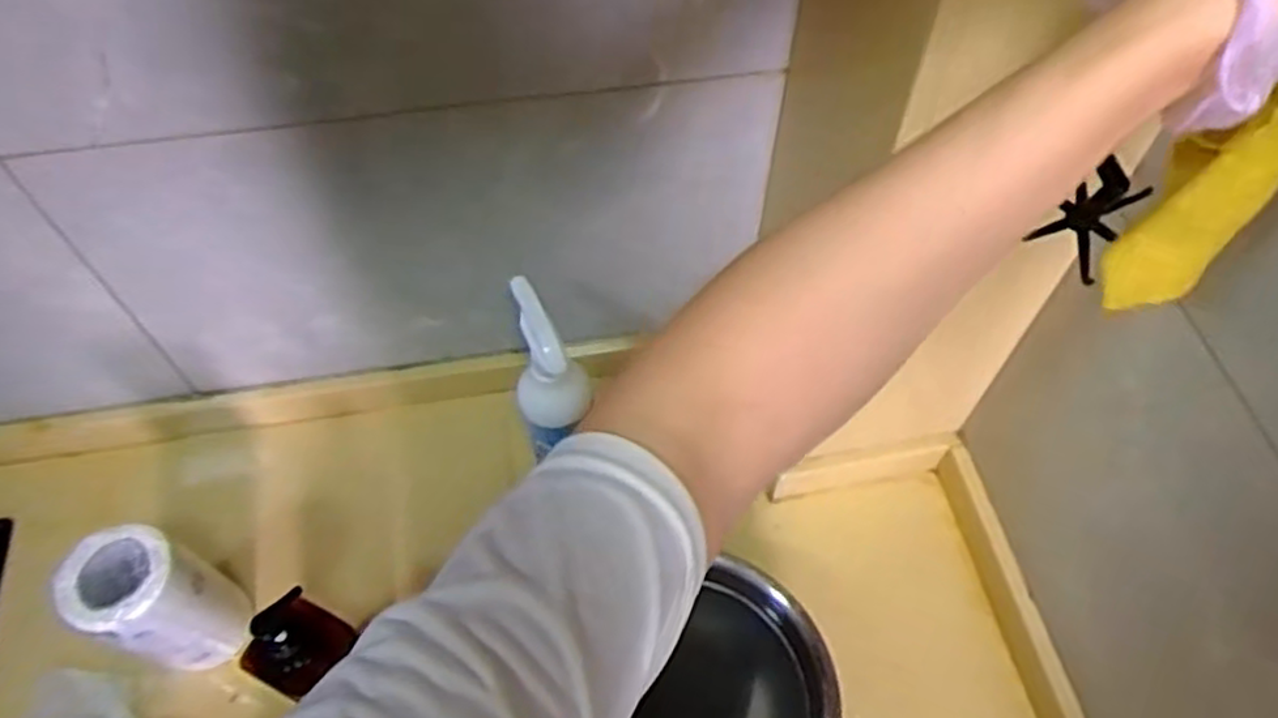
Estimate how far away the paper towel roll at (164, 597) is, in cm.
71.9
